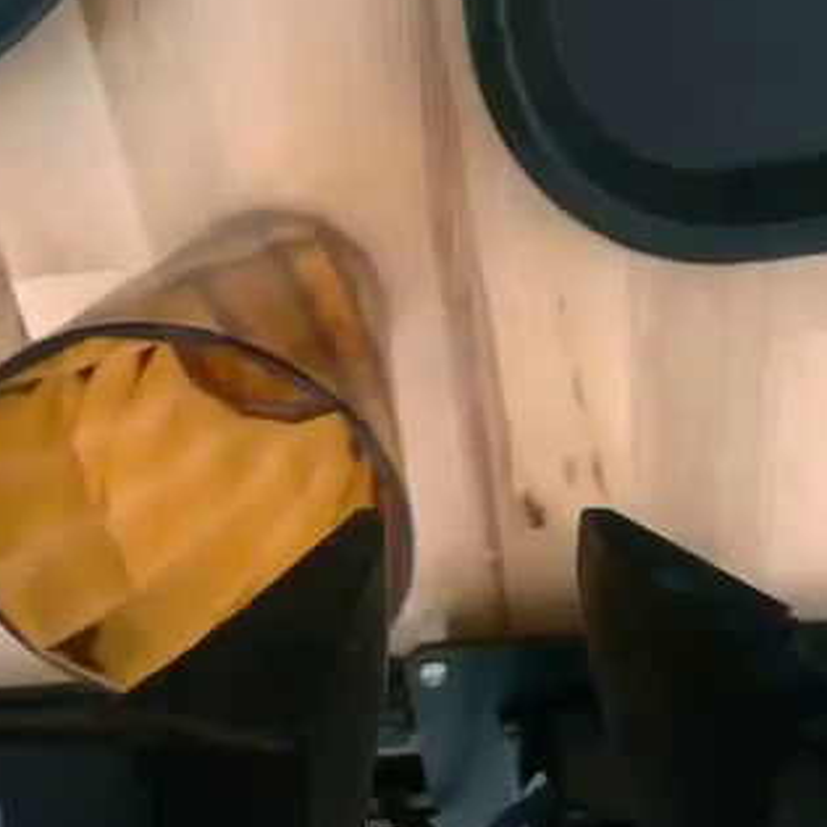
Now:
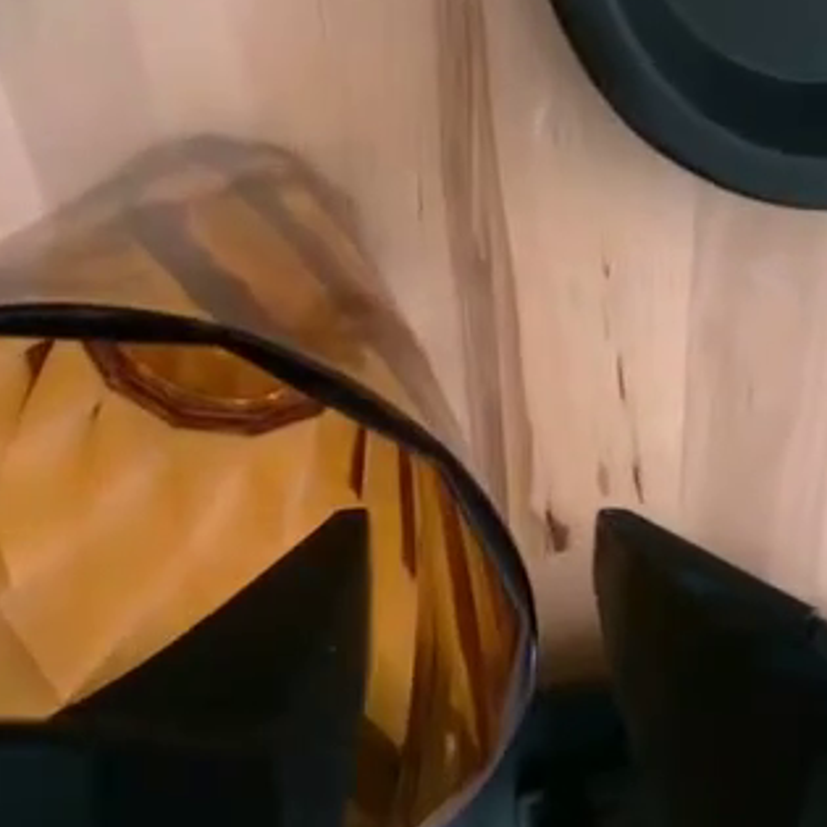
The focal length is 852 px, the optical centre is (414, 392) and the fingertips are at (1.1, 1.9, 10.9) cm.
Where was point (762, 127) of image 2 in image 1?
[662, 203]
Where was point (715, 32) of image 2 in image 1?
[622, 129]
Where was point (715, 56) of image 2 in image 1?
[622, 150]
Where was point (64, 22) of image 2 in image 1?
[169, 132]
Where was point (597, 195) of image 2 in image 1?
[550, 250]
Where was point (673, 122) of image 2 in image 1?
[590, 201]
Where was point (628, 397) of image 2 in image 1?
[586, 405]
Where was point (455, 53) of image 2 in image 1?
[438, 149]
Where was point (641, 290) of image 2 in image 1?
[590, 322]
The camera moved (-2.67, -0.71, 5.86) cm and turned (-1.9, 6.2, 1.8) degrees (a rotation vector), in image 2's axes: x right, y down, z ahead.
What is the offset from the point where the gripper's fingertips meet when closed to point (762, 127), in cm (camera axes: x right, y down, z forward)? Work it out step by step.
In image 1: (662, 203)
Lens distortion: small
Corrected for the turn = (662, 203) rotated by (1.9, -6.2, -1.8) degrees = (560, 172)
Parallax in x = 560 − 762 = -202 px
Pixels from centre = 560 − 414 = 146 px
Depth = (focal length × move right − pixels from centre × move ahead) / parallax = (852 × (-2.67) − 146 × 5.86) / (-202) = (-2274.84 − 855.56) / (-202) = -3130.4 / (-202) = 15.5 cm
Right of the camera = (x − centre x) × depth / focal length = (762 − 414) × 15.5 / 852 = 6.3 cm
Down from the camera = (y − centre y) × depth / focal length = (127 − 392) × 15.5 / 852 = -4.8 cm
Offset = (right, down, depth) − fingertips = (6.3, -4.8, 15.5) − (1.1, 1.9, 10.9) = (5.2, -6.7, 4.6) cm
Is that point where the fingertips would close? no
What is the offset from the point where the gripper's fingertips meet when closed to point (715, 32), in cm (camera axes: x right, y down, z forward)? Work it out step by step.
In image 1: (622, 129)
Lens distortion: small
Corrected for the turn = (622, 129) rotated by (1.9, -6.2, -1.8) degrees = (520, 98)
Parallax in x = 520 − 715 = -195 px
Pixels from centre = 520 − 414 = 106 px
Depth = (focal length × move right − pixels from centre × move ahead) / parallax = (852 × (-2.67) − 106 × 5.86) / (-195) = (-2274.84 − 621.16) / (-195) = -2896 / (-195) = 14.9 cm
Right of the camera = (x − centre x) × depth / focal length = (715 − 414) × 14.9 / 852 = 5.3 cm
Down from the camera = (y − centre y) × depth / focal length = (32 − 392) × 14.9 / 852 = -6.3 cm
Offset = (right, down, depth) − fingertips = (5.3, -6.3, 14.9) − (1.1, 1.9, 10.9) = (4.2, -8.2, 4.0) cm
Is that point where the fingertips would close? no
